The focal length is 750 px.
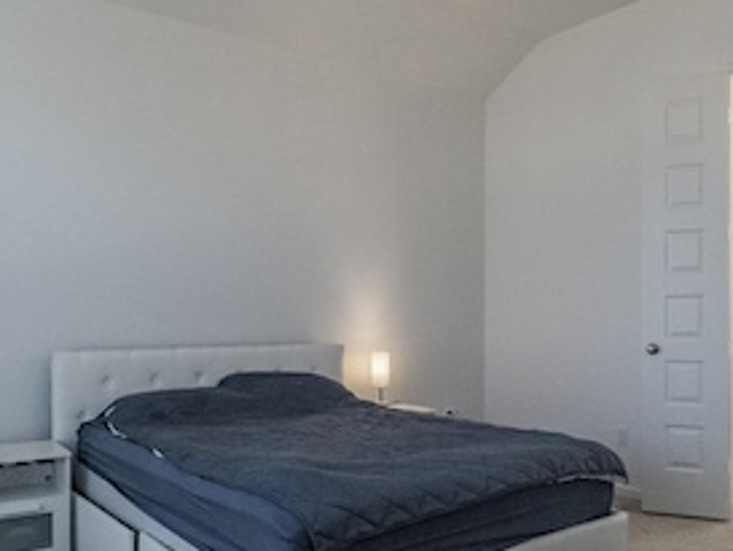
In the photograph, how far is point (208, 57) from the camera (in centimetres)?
440

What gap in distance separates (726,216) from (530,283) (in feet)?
5.01

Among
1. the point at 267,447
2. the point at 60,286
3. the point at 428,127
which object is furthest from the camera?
the point at 428,127

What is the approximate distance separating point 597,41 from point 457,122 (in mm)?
1127

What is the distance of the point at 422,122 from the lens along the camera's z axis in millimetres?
5224

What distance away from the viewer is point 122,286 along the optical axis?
4.06m

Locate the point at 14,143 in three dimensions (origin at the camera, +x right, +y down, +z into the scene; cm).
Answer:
(-164, -61, 381)

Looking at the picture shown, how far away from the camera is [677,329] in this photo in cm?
399

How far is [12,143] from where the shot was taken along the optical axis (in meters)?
3.81

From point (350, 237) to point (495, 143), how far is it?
4.54ft

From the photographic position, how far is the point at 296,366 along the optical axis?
4435 mm

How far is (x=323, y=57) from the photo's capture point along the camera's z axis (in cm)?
476

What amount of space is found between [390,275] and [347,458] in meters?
2.34

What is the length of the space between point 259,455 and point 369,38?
290 centimetres

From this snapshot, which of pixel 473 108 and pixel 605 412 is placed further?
pixel 473 108

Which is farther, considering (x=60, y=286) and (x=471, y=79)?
(x=471, y=79)

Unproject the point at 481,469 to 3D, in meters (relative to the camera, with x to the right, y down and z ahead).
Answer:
(0.40, 0.66, 2.46)

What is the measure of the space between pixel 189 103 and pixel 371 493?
2.83 metres

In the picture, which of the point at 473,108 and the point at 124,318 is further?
the point at 473,108

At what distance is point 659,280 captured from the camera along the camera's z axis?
409 cm

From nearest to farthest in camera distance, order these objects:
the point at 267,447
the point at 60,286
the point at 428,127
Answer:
the point at 267,447
the point at 60,286
the point at 428,127

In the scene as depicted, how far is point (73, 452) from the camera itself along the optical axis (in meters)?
3.58

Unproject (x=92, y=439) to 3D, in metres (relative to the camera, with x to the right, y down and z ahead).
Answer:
(-1.21, 0.75, 3.48)
